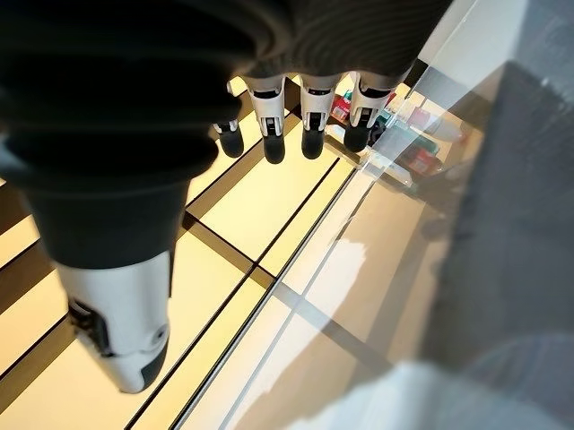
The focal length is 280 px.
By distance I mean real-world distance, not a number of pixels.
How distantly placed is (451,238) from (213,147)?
3.83 inches

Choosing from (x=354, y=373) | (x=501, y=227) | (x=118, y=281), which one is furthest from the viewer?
(x=354, y=373)

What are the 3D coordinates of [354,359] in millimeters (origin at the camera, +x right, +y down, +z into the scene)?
(38, 61, 132)

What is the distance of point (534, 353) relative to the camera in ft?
0.20

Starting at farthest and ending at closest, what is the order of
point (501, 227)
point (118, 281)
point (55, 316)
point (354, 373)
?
point (55, 316) → point (354, 373) → point (501, 227) → point (118, 281)

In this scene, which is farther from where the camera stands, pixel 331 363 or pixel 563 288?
pixel 331 363

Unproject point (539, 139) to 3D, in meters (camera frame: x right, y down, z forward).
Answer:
(0.090, -0.030, 0.095)

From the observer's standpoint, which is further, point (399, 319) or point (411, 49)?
point (399, 319)

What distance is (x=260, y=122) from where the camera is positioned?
16.2 cm

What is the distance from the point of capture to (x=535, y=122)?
10.1 centimetres

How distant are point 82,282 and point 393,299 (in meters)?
0.12

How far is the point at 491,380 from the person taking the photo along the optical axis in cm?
6.6

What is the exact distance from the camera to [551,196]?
0.257ft

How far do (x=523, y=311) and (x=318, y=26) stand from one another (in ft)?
0.28

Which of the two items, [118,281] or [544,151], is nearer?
[118,281]

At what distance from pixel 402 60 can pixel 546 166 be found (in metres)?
0.06

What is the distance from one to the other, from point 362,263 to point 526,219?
12.7 cm

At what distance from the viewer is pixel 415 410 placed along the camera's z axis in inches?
3.18

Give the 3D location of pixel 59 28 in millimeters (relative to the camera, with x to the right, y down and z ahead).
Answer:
(-30, -28, 39)

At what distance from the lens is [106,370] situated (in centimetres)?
7.5

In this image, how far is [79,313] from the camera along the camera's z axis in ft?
0.22

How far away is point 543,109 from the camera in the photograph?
101 millimetres
